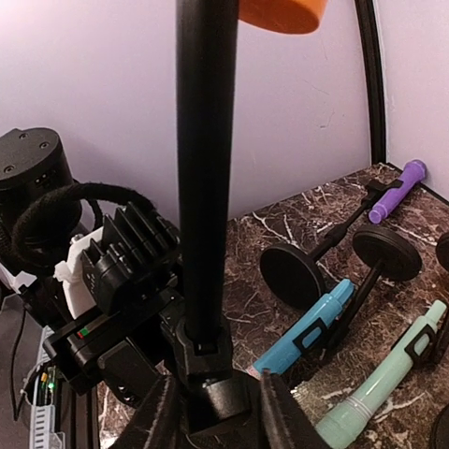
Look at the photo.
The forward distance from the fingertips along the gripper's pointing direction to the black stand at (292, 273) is 28.9cm.
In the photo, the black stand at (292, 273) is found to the right of the gripper.
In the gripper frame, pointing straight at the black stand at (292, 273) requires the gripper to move down.
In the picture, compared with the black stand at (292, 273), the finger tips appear lower.
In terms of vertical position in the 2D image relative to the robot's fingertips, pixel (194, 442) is further down.
